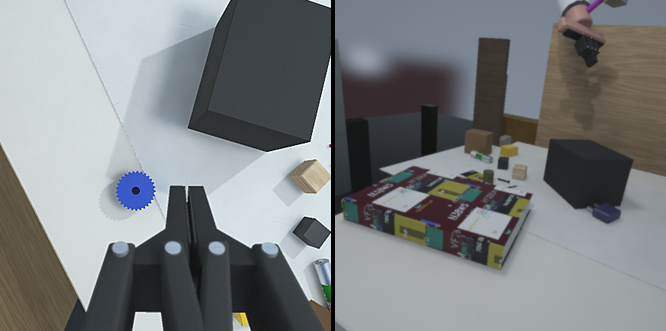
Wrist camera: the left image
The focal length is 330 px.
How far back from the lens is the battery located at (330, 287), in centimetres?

Roughly 38.9 centimetres.

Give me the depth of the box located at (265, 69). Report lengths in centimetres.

31.1 centimetres.

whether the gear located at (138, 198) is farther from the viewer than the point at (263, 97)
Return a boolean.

True

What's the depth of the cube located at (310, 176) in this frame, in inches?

Estimated at 15.1 inches.

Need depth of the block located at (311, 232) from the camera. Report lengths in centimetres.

The depth is 38.3 centimetres.

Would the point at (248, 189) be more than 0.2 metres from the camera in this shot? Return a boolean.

True

